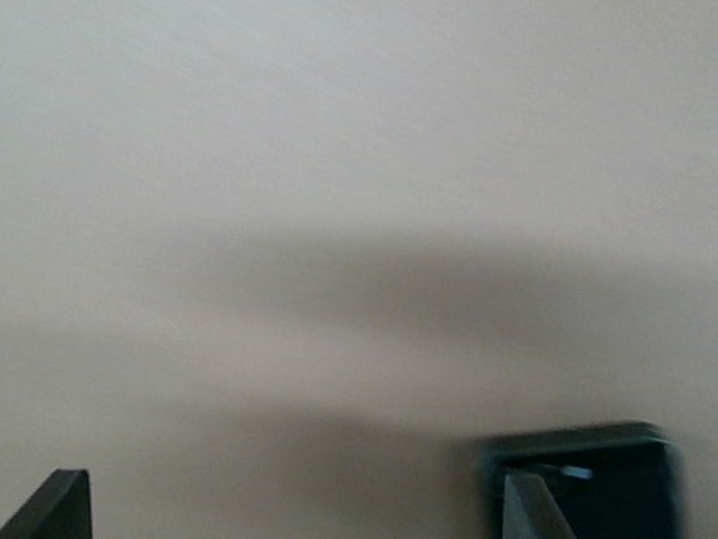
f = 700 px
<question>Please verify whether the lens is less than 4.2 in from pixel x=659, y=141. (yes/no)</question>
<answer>No.</answer>
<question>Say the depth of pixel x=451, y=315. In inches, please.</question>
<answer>Estimated at 10.4 in.</answer>
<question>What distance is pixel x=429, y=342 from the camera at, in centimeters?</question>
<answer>Depth: 26.5 cm.</answer>
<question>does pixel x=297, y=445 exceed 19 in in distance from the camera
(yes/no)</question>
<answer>No.</answer>
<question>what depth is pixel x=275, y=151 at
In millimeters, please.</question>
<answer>About 254 mm from the camera.</answer>
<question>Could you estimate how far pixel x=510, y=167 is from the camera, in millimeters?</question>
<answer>253 mm from the camera.</answer>
